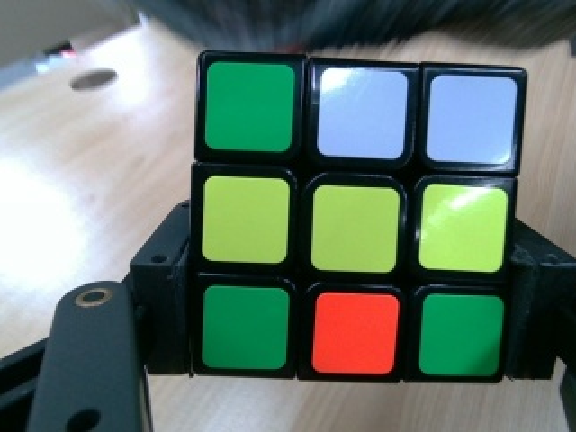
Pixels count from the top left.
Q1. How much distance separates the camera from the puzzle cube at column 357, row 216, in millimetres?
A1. 76 millimetres

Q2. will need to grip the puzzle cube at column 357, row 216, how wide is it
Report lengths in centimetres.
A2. 6.2 centimetres

